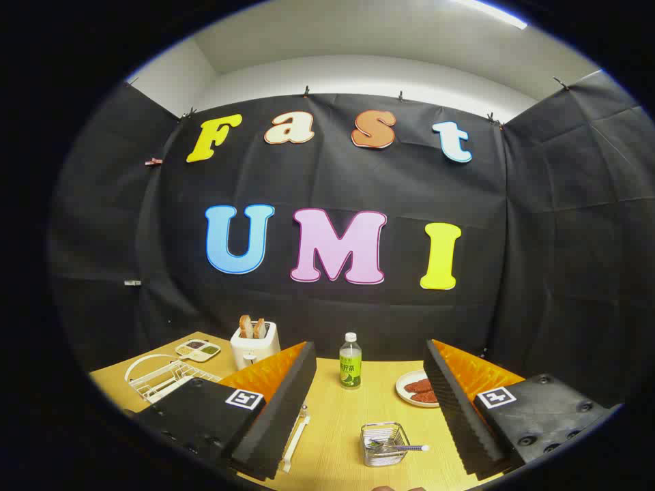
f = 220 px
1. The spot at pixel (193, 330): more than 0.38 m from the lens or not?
yes
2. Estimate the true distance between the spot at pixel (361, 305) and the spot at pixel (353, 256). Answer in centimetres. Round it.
around 20 cm
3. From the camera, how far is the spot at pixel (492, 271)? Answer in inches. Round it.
around 29 in
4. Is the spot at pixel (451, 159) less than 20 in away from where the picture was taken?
no
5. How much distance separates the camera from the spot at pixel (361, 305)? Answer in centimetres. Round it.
around 76 cm
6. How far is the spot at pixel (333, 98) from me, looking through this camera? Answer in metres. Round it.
around 0.80 m
